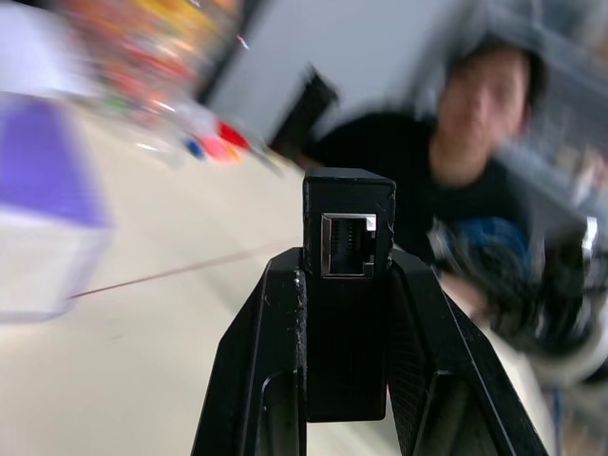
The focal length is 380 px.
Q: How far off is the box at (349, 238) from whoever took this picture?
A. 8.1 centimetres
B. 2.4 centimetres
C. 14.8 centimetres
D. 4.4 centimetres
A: A
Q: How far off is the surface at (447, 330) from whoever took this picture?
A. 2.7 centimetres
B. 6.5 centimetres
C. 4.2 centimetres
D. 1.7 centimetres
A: B
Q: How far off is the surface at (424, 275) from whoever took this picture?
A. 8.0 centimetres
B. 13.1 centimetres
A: A
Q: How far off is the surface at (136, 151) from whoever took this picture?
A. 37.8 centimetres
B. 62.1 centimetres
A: A
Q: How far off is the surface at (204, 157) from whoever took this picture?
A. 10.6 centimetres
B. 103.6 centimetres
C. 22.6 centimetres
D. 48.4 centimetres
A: D
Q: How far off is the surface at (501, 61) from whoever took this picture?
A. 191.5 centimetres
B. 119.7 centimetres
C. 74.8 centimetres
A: C
